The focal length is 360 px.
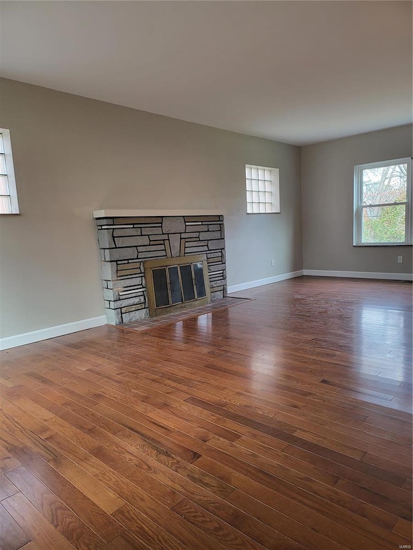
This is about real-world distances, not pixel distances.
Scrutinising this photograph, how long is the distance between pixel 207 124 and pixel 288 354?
394 cm

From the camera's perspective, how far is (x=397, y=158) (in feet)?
20.9

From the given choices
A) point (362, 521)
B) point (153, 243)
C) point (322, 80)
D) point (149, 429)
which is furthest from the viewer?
point (153, 243)

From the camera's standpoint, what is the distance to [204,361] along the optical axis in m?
3.04

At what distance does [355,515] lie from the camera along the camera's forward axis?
4.45ft

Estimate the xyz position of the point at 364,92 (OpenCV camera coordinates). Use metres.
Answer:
(1.91, -2.20, 4.38)

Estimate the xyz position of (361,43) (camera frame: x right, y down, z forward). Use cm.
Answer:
(134, -200, 314)

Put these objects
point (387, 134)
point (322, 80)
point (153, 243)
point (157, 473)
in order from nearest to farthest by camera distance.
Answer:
point (157, 473), point (322, 80), point (153, 243), point (387, 134)

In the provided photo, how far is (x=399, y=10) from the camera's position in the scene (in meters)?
2.67

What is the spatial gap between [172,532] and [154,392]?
1.19 metres

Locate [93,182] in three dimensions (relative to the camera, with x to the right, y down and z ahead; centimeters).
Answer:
(-134, -110, 431)

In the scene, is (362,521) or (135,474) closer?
(362,521)

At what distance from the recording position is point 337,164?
716 centimetres

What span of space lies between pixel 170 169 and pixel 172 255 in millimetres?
1243

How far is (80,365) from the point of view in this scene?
3119 millimetres

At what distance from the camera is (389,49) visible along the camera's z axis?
10.7ft

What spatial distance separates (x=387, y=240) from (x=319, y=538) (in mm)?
6394

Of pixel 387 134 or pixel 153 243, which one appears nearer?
pixel 153 243

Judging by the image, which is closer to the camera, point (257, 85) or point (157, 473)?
point (157, 473)

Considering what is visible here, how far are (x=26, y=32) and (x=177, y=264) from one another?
3.00m

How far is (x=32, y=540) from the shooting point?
134 cm

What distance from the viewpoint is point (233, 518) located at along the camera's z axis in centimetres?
138

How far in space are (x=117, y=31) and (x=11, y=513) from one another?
10.3 ft
